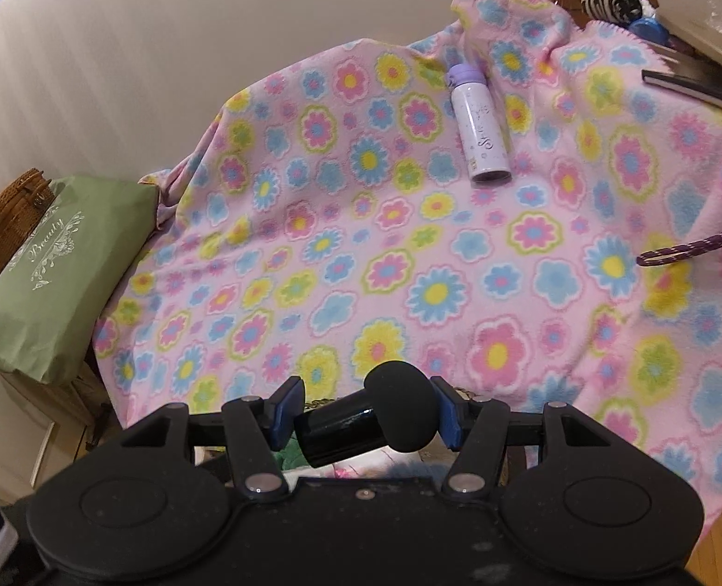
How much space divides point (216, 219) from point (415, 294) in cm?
45.5

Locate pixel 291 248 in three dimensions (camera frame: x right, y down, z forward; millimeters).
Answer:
(-108, -70, 531)

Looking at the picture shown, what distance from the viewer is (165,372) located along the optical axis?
387 mm

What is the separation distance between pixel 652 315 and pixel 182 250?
69.3cm

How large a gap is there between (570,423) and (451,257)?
0.29m

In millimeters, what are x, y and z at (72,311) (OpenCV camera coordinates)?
(-463, 27, 413)

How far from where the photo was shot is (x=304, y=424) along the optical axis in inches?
4.37

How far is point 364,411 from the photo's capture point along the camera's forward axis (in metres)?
0.11

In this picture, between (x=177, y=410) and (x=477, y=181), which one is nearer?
(x=177, y=410)

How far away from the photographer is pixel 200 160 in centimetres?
59.3

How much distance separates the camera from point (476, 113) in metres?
0.45

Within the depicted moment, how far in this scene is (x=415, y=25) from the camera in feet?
1.51

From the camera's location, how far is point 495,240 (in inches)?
13.86

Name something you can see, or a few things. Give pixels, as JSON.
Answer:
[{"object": "wicker basket", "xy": [15, 212]}]

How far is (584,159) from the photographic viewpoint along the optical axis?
1.028 ft

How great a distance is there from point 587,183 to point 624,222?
0.08 m

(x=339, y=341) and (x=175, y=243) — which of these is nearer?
(x=339, y=341)

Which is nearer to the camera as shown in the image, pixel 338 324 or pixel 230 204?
pixel 338 324
